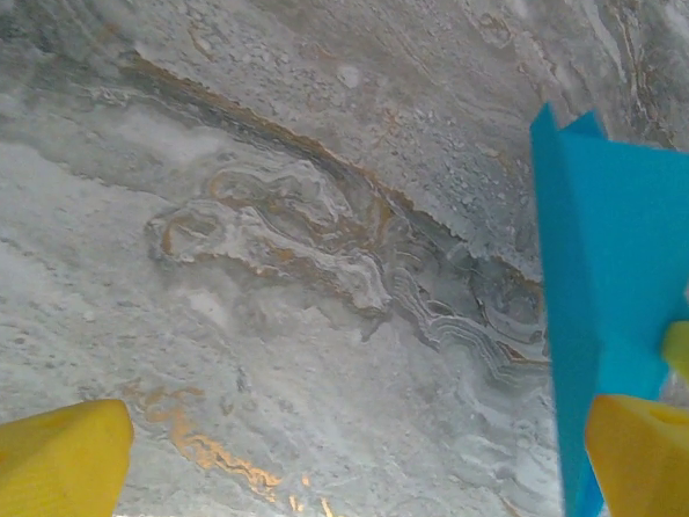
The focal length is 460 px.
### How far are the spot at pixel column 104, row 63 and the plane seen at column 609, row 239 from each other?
About 209 millimeters.

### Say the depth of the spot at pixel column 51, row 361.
I'd estimate 153 millimeters.

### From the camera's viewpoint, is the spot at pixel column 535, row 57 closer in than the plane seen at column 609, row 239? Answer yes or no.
No.

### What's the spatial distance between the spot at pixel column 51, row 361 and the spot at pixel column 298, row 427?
Best guess: 94 millimeters.

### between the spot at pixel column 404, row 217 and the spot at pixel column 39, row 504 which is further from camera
The spot at pixel column 404, row 217 is further away.

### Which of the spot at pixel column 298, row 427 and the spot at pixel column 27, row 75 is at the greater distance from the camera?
The spot at pixel column 298, row 427 is further away.

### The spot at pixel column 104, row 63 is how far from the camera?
About 160 millimeters.

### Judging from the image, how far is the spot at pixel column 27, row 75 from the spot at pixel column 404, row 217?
The distance is about 153 millimeters.

